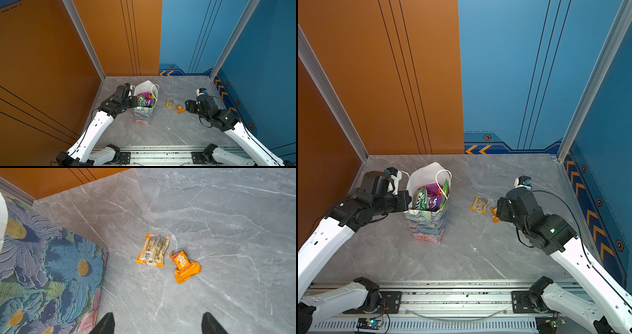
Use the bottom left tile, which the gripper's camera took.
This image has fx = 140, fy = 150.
<question>lateral offset of the crumpled orange packet seen at column 185, row 266 from the gripper fingers, in m?</question>
<answer>0.074 to the right</answer>
<question>How far must you still advance to be level with the crumpled orange packet seen at column 185, row 266, in m?</question>
<answer>0.218</answer>
<question>How far in the gripper's pointing direction does the flat orange-edged packet seen at column 155, row 249 lie beyond the fingertips, in m?</question>
<answer>0.265</answer>
